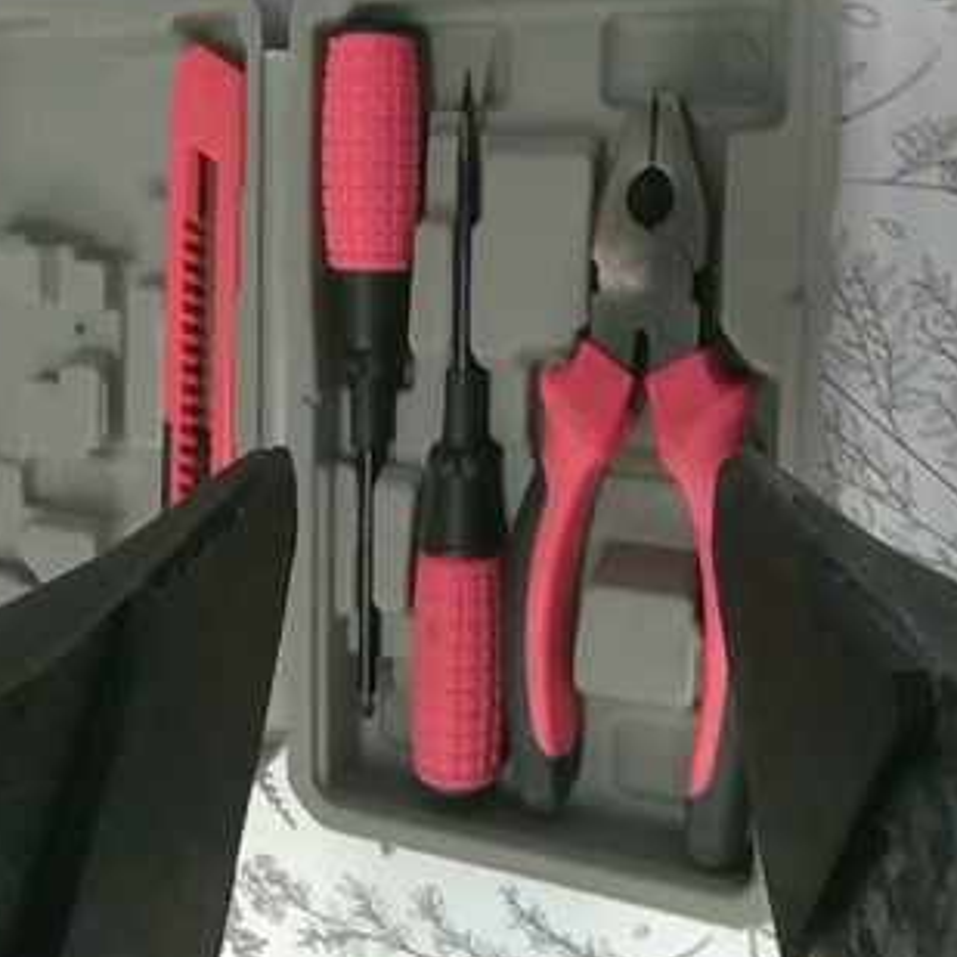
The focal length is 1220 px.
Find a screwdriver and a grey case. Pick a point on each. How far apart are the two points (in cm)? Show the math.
Screwdriver: pixel (456, 574), depth ≈ 26.7 cm
Grey case: pixel (4, 363), depth ≈ 33.6 cm
Gap in the image plane ≈ 13.6 cm
Depth gap = 33.6 - 26.7 = 6.9 cm
Total distance = sqrt(gap in the image plane^2 + depth gap^2) = sqrt(13.6^2 + 6.9^2) = 15.3 cm
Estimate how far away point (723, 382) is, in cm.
24.4
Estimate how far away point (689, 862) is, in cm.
25.5
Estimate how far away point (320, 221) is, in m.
0.279
